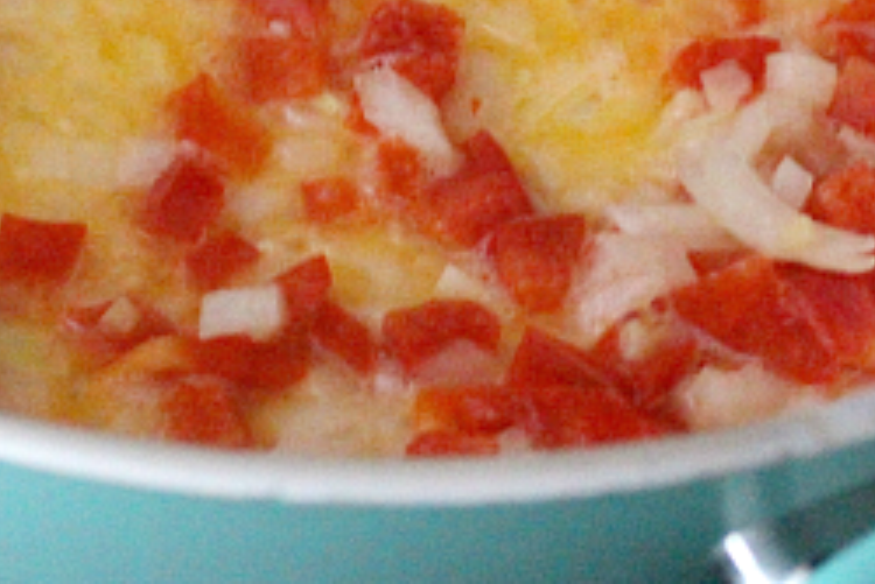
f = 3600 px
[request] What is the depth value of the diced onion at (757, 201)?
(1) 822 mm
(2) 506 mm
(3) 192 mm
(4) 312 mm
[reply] (4)
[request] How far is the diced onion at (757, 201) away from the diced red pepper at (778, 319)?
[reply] 12 mm
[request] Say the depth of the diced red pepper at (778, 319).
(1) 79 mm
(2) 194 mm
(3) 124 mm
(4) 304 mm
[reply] (4)
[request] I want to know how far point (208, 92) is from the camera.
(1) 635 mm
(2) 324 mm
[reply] (2)
